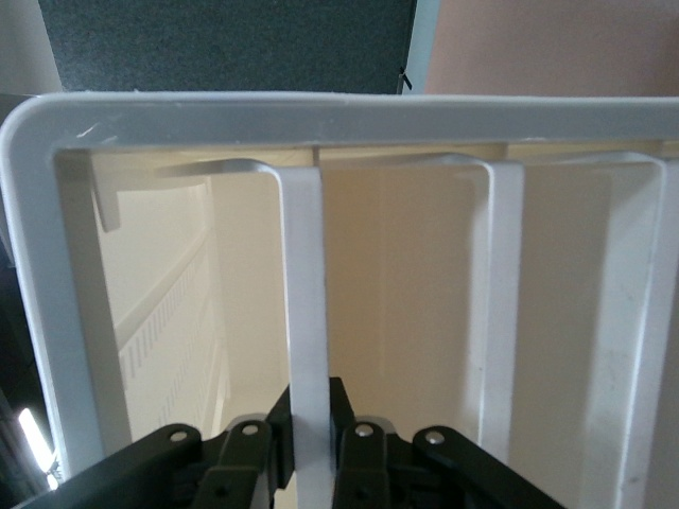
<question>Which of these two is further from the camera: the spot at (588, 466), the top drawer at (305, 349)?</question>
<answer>The spot at (588, 466).</answer>
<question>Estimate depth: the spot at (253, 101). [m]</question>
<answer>0.105 meters.</answer>
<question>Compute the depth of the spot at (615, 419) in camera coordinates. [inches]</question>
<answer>6.9 inches.</answer>
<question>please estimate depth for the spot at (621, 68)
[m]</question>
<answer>0.269 meters.</answer>
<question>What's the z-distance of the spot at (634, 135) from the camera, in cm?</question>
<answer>13.0 centimeters.</answer>
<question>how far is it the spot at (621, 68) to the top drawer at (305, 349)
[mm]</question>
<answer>288 millimeters.</answer>
